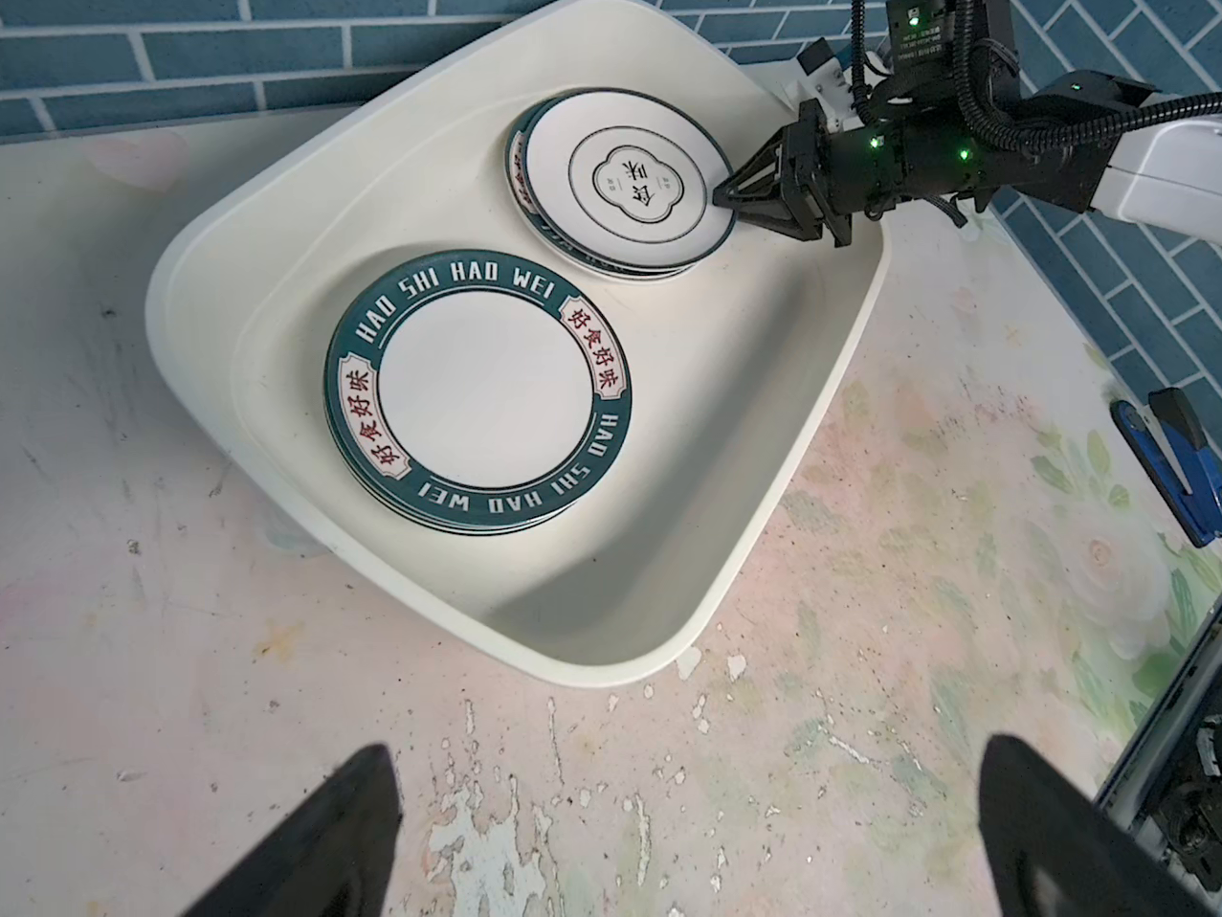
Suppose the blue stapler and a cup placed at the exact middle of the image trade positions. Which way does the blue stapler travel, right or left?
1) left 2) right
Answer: 1
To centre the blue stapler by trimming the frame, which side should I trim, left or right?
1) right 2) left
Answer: 2
